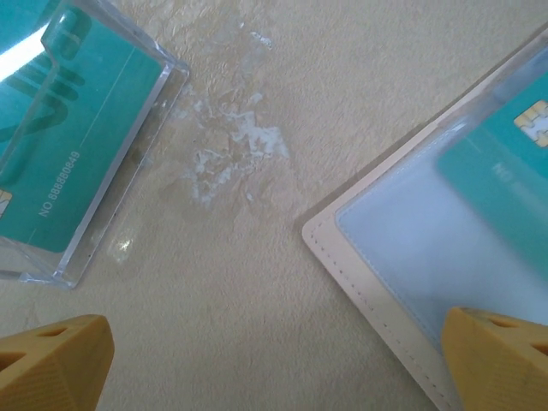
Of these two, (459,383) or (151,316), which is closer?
(459,383)

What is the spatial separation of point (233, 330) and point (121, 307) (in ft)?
0.16

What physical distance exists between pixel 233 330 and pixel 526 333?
3.35 inches

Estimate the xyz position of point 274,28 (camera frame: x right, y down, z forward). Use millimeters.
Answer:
(2, -72, 136)

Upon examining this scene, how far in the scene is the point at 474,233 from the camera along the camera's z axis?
101mm

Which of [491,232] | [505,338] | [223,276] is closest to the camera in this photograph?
[505,338]

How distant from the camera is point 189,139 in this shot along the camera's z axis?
13.7 centimetres

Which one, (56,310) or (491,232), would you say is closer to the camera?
(491,232)

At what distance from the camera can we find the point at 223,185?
12.9cm

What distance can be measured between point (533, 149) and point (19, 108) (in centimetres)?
16.6

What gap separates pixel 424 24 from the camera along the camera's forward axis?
0.12m

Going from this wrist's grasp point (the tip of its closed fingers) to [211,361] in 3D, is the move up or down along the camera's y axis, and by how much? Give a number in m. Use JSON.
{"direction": "down", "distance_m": 0.022}

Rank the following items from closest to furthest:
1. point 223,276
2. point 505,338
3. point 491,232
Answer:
point 505,338, point 491,232, point 223,276

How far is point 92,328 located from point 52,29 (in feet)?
0.34

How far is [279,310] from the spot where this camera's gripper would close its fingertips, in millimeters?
22

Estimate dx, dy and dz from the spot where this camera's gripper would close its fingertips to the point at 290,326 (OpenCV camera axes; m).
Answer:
(0.006, 0.008, 0.020)

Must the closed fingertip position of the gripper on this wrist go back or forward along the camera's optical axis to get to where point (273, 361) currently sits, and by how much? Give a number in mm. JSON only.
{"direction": "forward", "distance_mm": 20}

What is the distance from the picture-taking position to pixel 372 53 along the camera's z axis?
0.406ft

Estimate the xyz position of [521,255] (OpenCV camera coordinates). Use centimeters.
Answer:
(7.3, 1.5, 9.6)

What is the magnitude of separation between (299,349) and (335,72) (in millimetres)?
101

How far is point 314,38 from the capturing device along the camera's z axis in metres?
0.13

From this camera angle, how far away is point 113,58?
0.421ft

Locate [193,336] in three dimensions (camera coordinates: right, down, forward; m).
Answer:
(-0.028, 0.049, 0.122)

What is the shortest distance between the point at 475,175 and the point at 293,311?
0.239ft

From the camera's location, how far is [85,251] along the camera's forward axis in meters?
0.14

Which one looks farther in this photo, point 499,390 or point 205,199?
point 205,199

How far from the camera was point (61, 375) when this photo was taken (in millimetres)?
74
